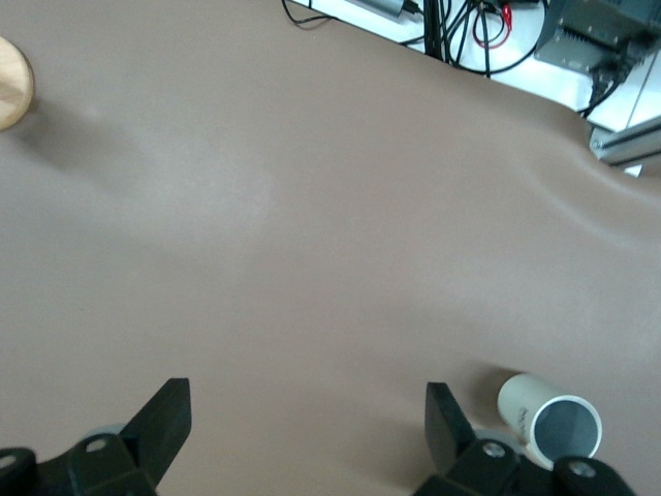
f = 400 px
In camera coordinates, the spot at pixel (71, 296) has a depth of 53.7 cm.
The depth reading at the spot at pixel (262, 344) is 54.2 cm.
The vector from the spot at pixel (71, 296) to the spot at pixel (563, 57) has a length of 72.8 cm.
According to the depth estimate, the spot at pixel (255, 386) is 54.3 cm from the camera.
